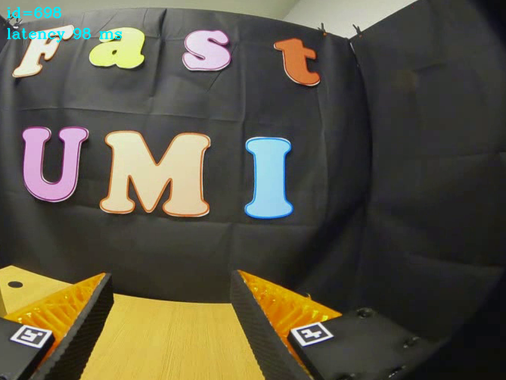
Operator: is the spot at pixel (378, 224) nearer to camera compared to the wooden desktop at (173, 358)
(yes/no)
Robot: No.
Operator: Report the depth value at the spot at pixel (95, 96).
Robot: 0.679 m.
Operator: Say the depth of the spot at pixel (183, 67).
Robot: 0.780 m.
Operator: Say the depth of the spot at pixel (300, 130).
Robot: 0.836 m.
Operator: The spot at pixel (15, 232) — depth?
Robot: 0.564 m.
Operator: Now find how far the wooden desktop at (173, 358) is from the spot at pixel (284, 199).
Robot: 0.584 m.
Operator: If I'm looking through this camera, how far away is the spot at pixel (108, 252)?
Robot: 0.657 m.
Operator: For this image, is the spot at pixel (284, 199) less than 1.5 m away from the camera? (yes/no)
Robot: Yes.
